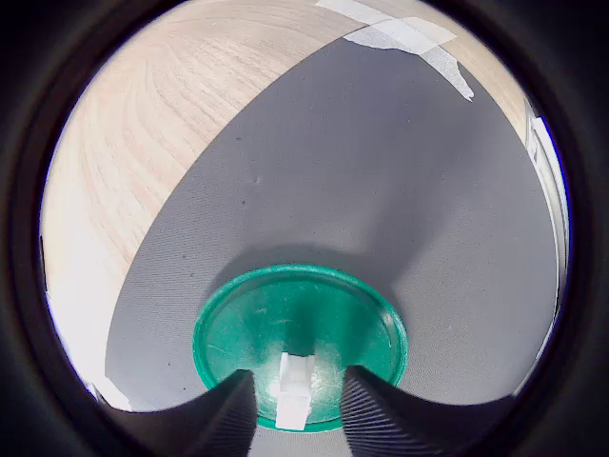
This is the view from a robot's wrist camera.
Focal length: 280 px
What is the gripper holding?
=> The gripper's fingers are on either side of a small white block-like object, but it isn't clear whether they are touching it.
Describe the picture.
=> A gripper's two dark fingers reach toward a small white object on a round green dish or lid, which sits on a grey surface with light wood grain and tape beyond it.
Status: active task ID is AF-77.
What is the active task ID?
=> The active task ID is AF-77.
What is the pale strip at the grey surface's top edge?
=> Pieces of tape
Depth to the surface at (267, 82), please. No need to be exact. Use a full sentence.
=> The depth of the surface at (267, 82) is 4 inches.
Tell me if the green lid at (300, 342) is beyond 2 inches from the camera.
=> Yes
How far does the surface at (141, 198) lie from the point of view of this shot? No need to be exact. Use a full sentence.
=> From the viewpoint of this photo, the surface at (141, 198) is 4 inches away.
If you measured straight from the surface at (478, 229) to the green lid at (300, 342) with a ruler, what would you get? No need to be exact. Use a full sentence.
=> As the crow flies, the surface at (478, 229) to the green lid at (300, 342) is 3 inches.
